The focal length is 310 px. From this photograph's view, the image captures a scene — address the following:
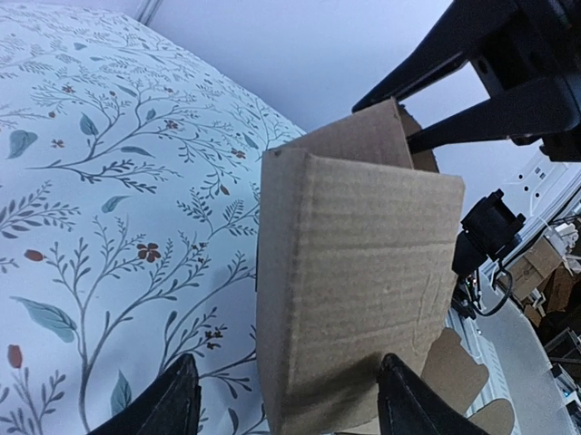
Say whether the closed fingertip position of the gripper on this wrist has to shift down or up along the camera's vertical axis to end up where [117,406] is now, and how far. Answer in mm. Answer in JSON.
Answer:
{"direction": "down", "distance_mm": 20}

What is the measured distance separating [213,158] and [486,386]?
373mm

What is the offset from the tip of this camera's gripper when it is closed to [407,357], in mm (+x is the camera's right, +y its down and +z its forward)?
(42, -1, 4)

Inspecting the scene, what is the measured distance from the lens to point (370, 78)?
1.748 feet

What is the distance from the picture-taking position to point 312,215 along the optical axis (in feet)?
0.241

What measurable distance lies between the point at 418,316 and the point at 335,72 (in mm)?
542

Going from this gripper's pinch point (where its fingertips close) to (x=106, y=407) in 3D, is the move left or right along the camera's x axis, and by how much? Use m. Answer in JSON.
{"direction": "left", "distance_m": 0.068}

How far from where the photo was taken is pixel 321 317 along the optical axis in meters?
0.080

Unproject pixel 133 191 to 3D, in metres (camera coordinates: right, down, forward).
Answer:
(-0.098, -0.013, 0.181)

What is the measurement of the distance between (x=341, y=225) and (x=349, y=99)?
21.22 inches

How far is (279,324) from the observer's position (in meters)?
0.082

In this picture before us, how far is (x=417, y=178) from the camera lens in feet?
0.271

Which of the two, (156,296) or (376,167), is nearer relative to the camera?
(376,167)

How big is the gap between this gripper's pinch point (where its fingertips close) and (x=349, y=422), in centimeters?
3.4

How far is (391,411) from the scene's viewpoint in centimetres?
7.8

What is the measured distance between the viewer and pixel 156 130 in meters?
0.250

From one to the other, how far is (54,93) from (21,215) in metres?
0.143

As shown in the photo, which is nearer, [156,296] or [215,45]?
[156,296]

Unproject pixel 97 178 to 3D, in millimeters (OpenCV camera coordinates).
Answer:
(-119, -22, 168)

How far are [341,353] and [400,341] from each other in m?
0.023

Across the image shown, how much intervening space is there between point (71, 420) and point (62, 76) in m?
0.282

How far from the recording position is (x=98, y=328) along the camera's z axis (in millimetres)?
107

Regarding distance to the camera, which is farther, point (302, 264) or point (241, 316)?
point (241, 316)

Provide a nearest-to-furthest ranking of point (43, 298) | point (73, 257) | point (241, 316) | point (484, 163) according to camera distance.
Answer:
1. point (43, 298)
2. point (73, 257)
3. point (241, 316)
4. point (484, 163)

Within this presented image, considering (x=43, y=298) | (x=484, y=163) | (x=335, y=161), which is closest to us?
(x=335, y=161)

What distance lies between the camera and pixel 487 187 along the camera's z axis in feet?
1.922

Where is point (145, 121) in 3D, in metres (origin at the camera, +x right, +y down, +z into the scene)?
(-0.127, -0.081, 0.249)
